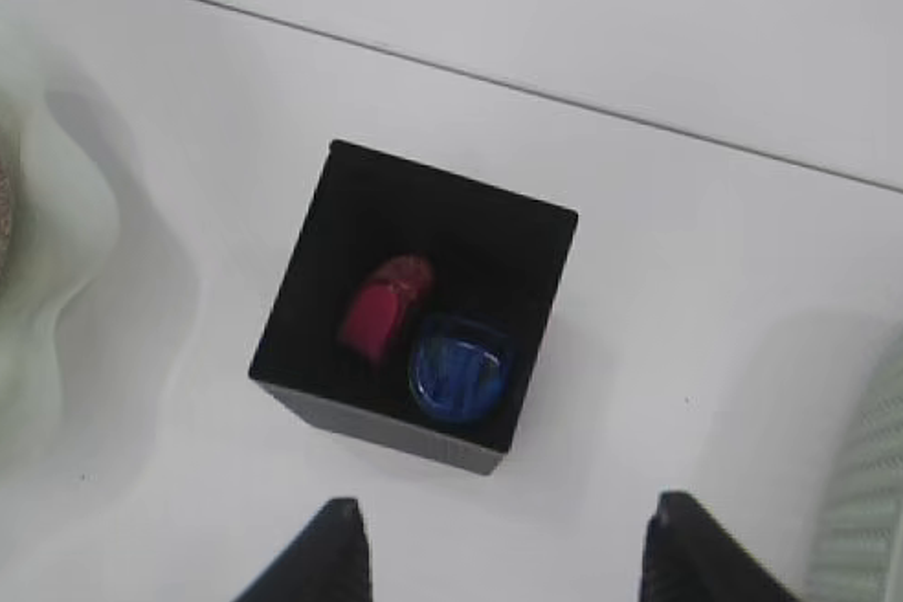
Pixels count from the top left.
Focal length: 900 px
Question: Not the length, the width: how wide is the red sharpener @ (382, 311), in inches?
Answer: 0.7 inches

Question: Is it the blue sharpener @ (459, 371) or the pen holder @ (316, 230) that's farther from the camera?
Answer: The blue sharpener

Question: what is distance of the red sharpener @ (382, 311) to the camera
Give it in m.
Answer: 0.283 metres

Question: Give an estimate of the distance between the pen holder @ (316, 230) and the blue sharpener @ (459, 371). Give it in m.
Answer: 0.090 metres

